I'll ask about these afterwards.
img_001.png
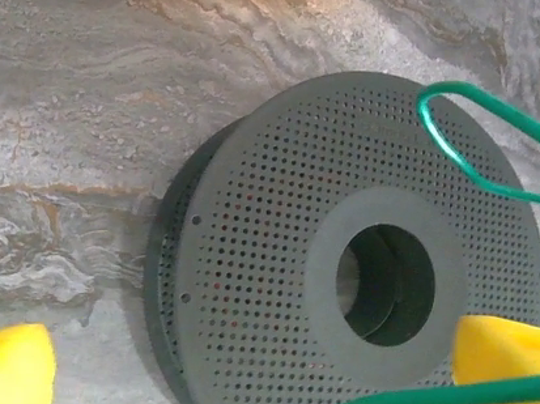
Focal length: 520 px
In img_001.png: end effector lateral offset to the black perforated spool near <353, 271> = Right by 6.2cm.
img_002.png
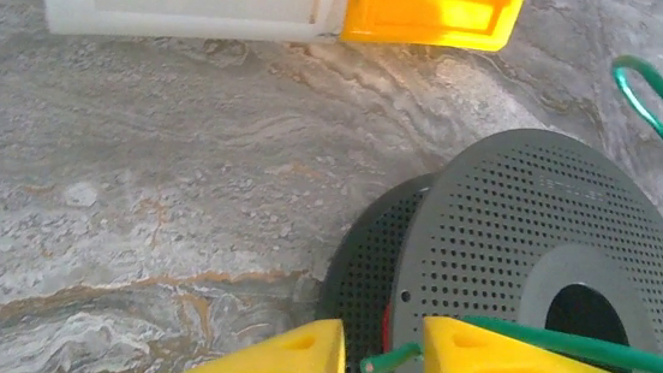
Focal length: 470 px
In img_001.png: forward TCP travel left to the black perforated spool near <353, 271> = 17.3cm.
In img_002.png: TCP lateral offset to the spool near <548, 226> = Right by 7.4cm.
